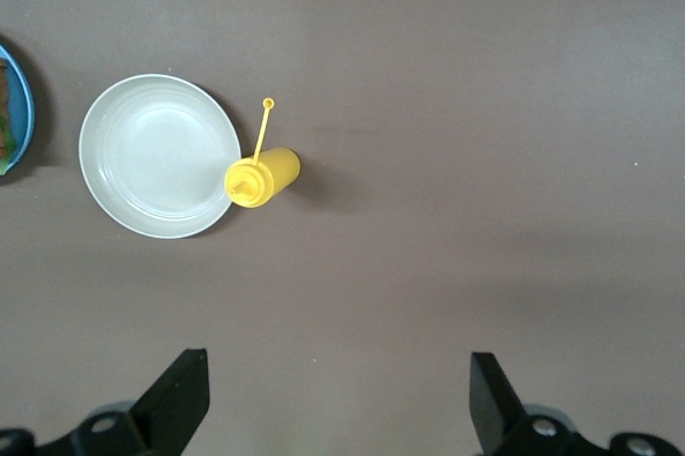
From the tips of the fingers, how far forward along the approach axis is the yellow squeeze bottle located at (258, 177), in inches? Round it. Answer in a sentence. Only counting the approach direction, the yellow squeeze bottle located at (258, 177) is forward of the fingertip plane by 10 inches.
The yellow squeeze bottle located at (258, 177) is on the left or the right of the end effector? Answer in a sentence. In the photo, the yellow squeeze bottle located at (258, 177) is found to the left of the gripper.
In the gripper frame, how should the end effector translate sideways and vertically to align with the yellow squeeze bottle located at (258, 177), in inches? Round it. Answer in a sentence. The gripper should go 4 inches to the left and 2 inches up.
